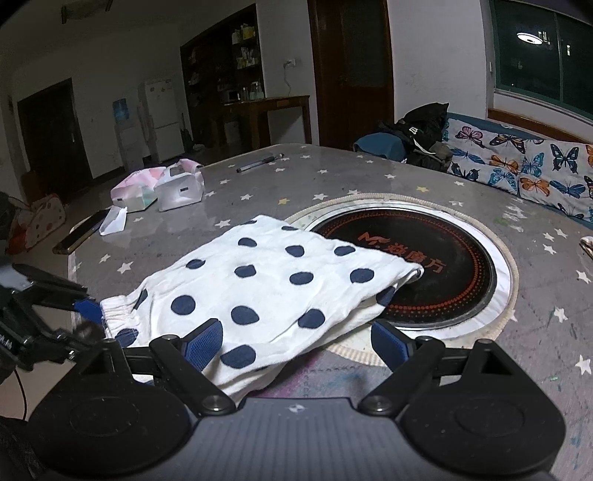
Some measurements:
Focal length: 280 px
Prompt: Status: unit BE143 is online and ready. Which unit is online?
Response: BE143

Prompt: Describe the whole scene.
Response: A white cloth item with dark polka dots lies on a grey, star-printed surface beside a round black panel, with black gripper parts in the foreground. Tissue packs, a phone and a pen are also on the surface. Behind it are a butterfly-patterned sofa, dark doors, a wooden table and a water dispenser.

Prompt: I'd like to know the distance between the point at [297, 67] and the pen at [259, 163]. In m, please. Tell me briefly.
Response: Estimated: 2.37 meters.

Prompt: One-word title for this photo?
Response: Laundry

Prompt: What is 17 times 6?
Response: 102

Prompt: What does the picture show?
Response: A robot gripper in front of a polka-dot garment on a star-printed tabletop in a living space.

